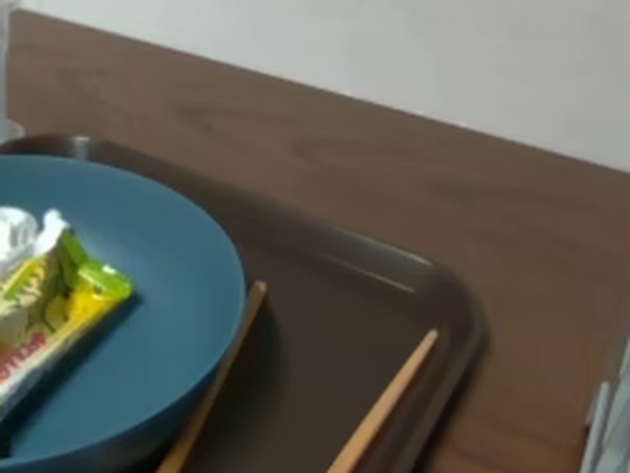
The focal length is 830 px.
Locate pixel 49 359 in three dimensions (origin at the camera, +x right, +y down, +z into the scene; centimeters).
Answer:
(-10.7, 4.9, 32.7)

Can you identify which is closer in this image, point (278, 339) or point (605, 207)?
point (278, 339)

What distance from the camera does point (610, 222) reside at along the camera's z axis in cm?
53.3

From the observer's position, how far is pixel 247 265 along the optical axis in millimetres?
436

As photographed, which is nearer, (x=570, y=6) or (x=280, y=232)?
(x=280, y=232)

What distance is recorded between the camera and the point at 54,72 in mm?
623

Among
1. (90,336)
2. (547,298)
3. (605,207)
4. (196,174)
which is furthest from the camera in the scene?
(605,207)

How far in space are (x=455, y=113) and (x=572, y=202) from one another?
120 mm

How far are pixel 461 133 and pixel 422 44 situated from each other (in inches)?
2.82

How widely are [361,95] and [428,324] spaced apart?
28.2 cm

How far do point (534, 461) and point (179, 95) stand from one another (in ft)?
1.255

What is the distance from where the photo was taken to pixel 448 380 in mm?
370

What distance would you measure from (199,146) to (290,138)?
0.222ft

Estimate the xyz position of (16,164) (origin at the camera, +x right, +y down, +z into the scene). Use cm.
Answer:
(-14.9, -3.6, 39.9)

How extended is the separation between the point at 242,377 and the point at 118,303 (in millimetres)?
64

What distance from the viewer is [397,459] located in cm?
33.2

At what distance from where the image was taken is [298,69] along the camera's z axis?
65.9 cm

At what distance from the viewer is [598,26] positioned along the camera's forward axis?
0.560 meters

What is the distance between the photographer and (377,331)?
40.2 centimetres

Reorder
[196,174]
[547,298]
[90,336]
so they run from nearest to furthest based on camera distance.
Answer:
1. [90,336]
2. [547,298]
3. [196,174]

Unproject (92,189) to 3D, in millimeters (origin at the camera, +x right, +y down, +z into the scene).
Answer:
(-111, -24, 403)

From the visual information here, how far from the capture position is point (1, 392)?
11.84 inches

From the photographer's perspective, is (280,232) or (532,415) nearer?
(532,415)
